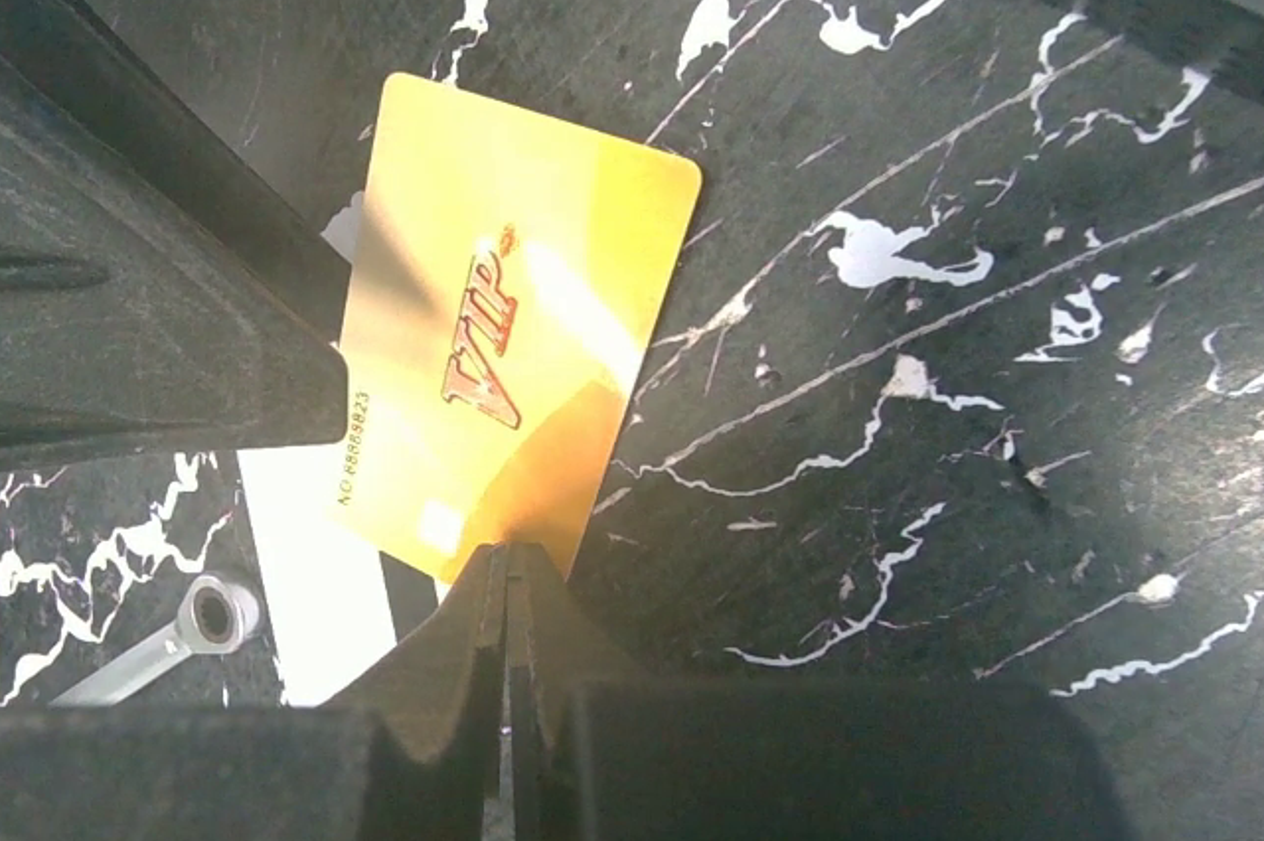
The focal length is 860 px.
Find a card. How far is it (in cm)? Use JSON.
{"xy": [528, 210], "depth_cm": 14.0}
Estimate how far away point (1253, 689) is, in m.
0.103
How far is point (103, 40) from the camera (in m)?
0.126
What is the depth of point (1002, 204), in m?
0.109
